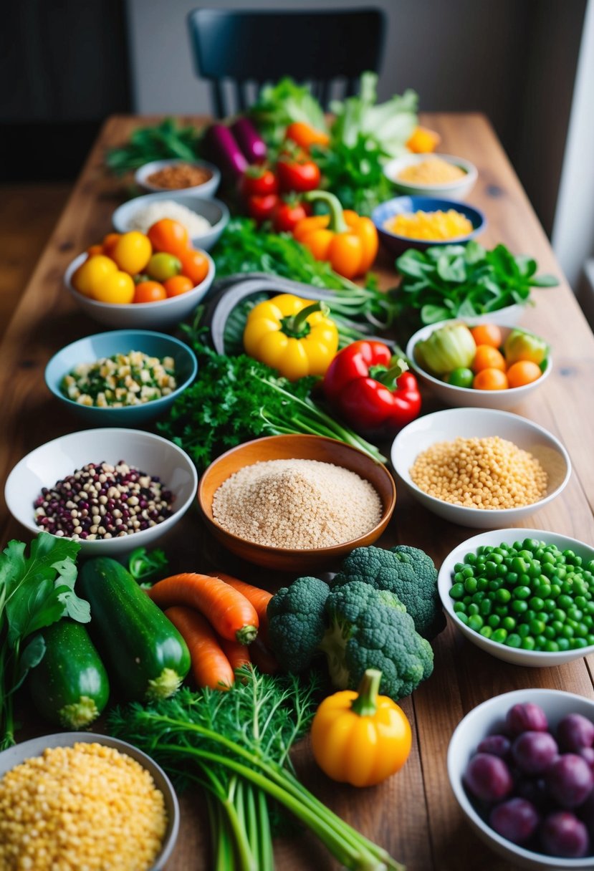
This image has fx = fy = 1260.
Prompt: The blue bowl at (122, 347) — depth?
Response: 1.35m

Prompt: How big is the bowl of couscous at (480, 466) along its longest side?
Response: 0.17m

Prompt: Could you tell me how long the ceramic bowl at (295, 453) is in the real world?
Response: 0.18m

